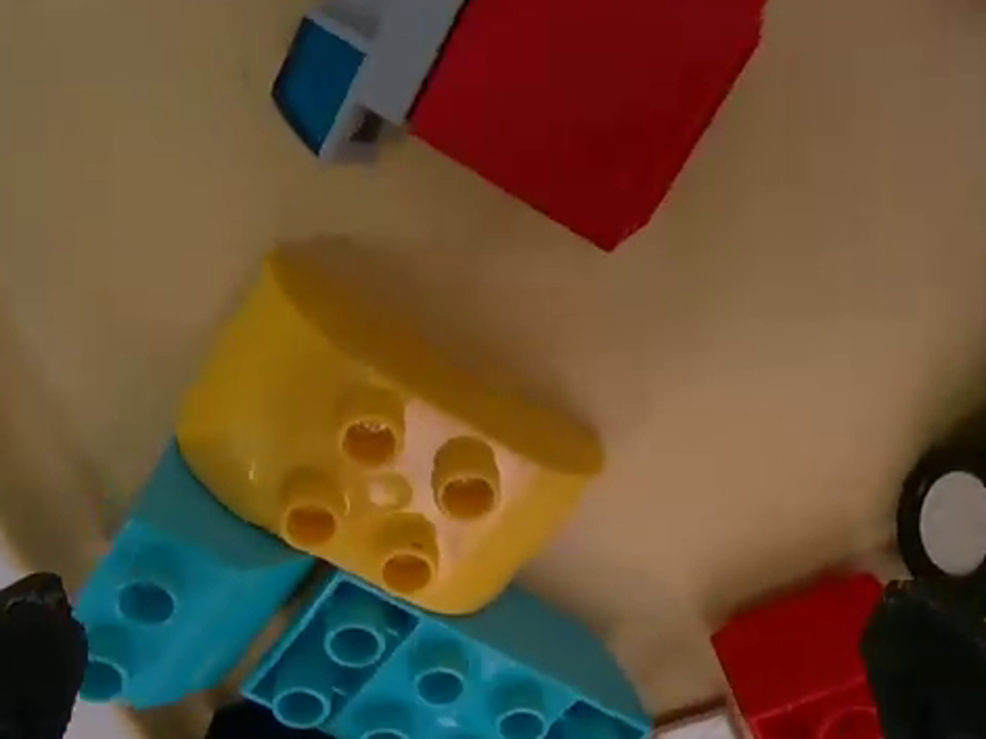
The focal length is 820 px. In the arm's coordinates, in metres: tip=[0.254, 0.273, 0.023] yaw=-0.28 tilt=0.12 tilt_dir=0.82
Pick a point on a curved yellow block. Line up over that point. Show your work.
Curved yellow block: at (375, 459)
Spot straight below the gripper: (459, 495)
Error right in the image ~ -0.012 m
Error up in the image ~ 0.006 m
Image right, in the arm's axes = (cos(yaw), sin(yaw)) = (cos(-0.28), sin(-0.28)) = (0.961, -0.276)
Image up, in the arm's axes = (-sin(yaw), cos(yaw)) = (0.276, 0.961)
Move = error right * image right + error up * image up = -0.012 * (0.961, -0.276) + 0.006 * (0.276, 0.961) = (-0.010, 0.009) m
Target = tip + move = (0.254, 0.273) + (-0.010, 0.009) = (0.244, 0.282) m
Length of the move = sqrt((-0.010)**2 + 0.009**2) = 0.013 m
Lined up to begin with (within 0.02 m)? 0.013 < 0.02, so yes
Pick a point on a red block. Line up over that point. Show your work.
Red block: at (591, 59)
Spot straight below the gripper: (459, 495)
Error right in the image ~ 0.016 m
Error up in the image ~ 0.062 m
Image right, in the arm's axes = (cos(yaw), sin(yaw)) = (cos(-0.28), sin(-0.28)) = (0.961, -0.276)
Image up, in the arm's axes = (-sin(yaw), cos(yaw)) = (0.276, 0.961)
Move = error right * image right + error up * image up = 0.016 * (0.961, -0.276) + 0.062 * (0.276, 0.961) = (0.032, 0.055) m
Target = tip + move = (0.254, 0.273) + (0.032, 0.055) = (0.286, 0.328) m
Length of the move = sqrt(0.032**2 + 0.055**2) = 0.064 m
Lined up to begin with (within 0.02 m)? 0.064 >= 0.02, so no
